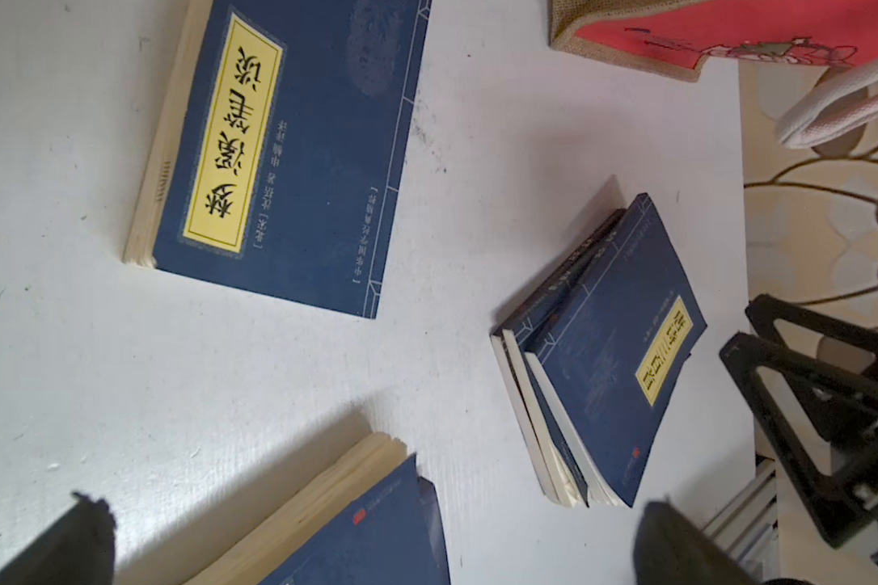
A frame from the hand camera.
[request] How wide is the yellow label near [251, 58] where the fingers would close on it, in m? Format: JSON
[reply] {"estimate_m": 0.027}
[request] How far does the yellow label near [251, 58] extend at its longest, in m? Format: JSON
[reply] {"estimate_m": 0.092}
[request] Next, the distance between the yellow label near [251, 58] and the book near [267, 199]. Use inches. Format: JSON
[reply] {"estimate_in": 2.3}
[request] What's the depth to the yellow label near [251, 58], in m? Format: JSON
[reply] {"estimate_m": 0.239}
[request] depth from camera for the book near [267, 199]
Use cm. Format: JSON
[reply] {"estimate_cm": 24.6}
